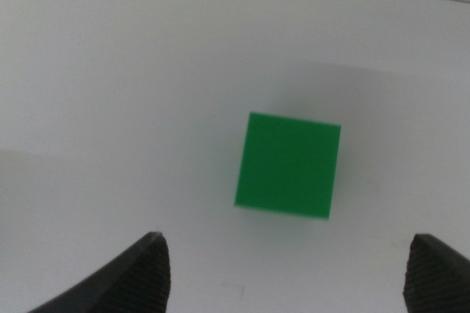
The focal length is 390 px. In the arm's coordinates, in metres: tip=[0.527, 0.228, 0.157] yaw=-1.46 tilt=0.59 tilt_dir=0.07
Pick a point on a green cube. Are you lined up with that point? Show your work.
Green cube: at (290, 151)
Going straight down, the gripper lands at: (269, 259)
Error right in the picture ≈ 0.010 m
Error up in the picture ≈ 0.059 m
Picture right, in the arm's axes = (cos(yaw), sin(yaw)) = (cos(-1.46), sin(-1.46)) = (0.111, -0.994)
Picture up, in the arm's axes = (-sin(yaw), cos(yaw)) = (0.994, 0.111)
Move = error right × picture right + error up × picture up = 0.010 × (0.111, -0.994) + 0.059 × (0.994, 0.111) = (0.060, -0.003) m
New position = tip + move = (0.527, 0.228) + (0.060, -0.003) = (0.587, 0.225) m
Distance to move = √(0.060² + (-0.003)²) = 0.060 m
Lined up (within 0.02 m)? 0.060 ≥ 0.02, so no
